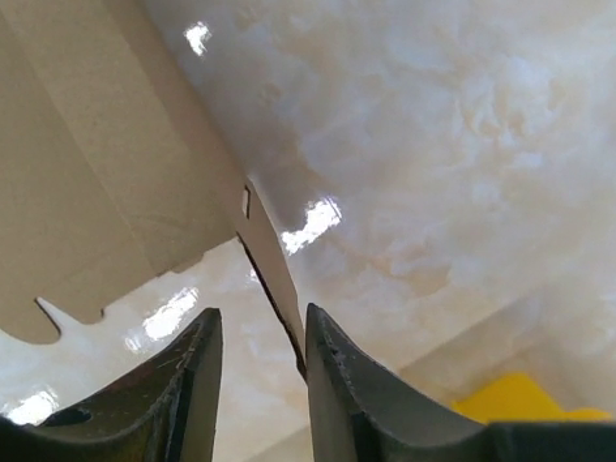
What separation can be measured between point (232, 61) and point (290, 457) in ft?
0.62

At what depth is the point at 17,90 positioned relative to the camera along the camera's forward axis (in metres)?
0.19

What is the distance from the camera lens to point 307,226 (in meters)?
0.22

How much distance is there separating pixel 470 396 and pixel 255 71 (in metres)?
0.18

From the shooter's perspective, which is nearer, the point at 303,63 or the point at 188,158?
the point at 188,158

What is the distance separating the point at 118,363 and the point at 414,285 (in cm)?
14.0

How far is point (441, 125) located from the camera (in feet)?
0.70

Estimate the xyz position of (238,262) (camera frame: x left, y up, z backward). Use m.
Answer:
(0.030, -0.014, -0.221)

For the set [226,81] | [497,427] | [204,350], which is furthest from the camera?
[226,81]

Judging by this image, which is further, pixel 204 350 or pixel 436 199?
pixel 436 199

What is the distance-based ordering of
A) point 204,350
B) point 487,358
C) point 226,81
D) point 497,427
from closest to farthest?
point 497,427, point 204,350, point 226,81, point 487,358

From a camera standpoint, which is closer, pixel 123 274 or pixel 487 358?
pixel 123 274

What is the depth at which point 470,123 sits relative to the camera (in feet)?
0.70

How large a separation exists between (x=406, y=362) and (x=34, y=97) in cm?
19.7

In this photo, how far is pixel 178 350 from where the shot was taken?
0.11 meters

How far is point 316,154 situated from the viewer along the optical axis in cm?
21.0

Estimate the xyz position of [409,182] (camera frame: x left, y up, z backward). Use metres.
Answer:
(-0.042, 0.020, -0.218)

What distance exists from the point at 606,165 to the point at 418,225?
84mm

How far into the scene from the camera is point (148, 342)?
22.7cm

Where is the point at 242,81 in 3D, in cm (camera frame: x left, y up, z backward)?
(2.6, 5.8, -19.8)

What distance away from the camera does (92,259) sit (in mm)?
212

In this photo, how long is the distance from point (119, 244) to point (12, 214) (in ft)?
0.15

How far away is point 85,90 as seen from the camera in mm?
116
